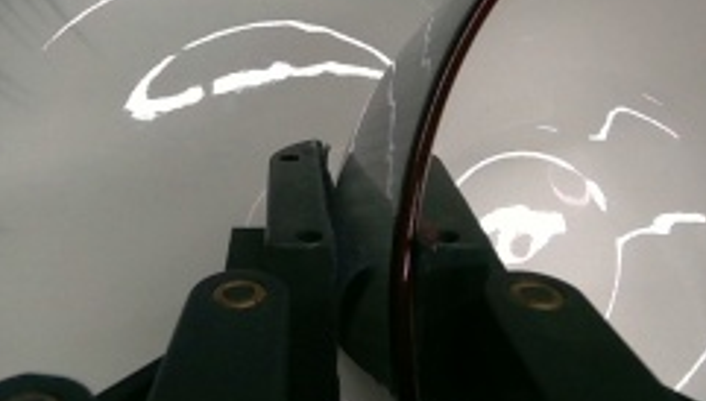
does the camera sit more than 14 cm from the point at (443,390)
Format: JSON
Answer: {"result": false}
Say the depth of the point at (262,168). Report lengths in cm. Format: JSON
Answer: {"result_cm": 15.5}
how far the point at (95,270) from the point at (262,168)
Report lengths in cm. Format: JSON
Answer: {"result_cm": 4.6}
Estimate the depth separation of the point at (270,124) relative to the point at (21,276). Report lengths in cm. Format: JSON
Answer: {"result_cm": 2.4}
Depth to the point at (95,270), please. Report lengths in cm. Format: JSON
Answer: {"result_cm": 14.0}
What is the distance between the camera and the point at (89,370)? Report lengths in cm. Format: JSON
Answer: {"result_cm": 13.9}
